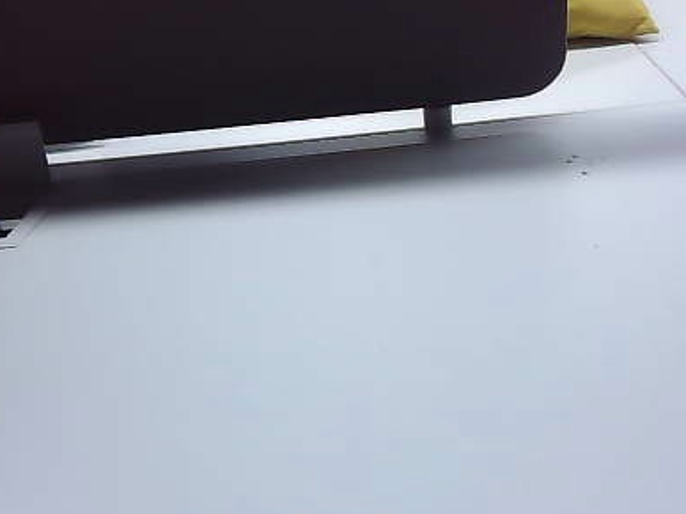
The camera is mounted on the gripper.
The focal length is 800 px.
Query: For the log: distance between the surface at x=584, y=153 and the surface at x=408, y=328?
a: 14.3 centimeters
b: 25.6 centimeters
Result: b
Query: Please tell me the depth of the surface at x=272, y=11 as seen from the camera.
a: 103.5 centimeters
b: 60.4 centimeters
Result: b
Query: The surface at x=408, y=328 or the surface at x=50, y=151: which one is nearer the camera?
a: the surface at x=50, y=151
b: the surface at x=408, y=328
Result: b
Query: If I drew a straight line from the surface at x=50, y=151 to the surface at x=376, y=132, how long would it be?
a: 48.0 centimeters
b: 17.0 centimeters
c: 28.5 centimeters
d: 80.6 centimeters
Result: c
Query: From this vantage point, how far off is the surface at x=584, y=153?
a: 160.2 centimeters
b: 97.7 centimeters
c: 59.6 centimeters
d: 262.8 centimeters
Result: c
